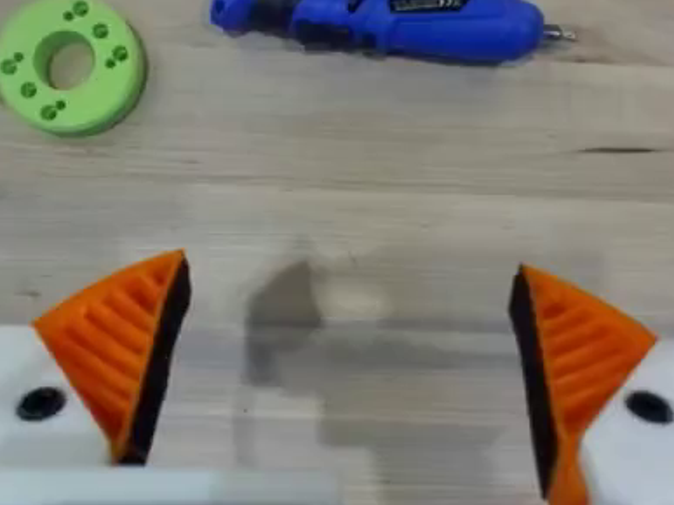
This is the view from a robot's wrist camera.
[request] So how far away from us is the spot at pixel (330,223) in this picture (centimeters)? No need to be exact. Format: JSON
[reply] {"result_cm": 41}
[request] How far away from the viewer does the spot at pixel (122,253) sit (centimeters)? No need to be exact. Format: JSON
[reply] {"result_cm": 41}
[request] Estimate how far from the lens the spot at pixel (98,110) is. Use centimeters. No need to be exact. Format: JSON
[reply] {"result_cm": 39}
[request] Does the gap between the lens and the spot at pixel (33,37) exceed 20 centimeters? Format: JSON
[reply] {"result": true}
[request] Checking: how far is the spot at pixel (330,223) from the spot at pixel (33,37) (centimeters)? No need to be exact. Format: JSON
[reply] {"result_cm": 22}
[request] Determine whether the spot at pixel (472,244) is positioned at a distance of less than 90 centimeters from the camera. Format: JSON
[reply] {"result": true}
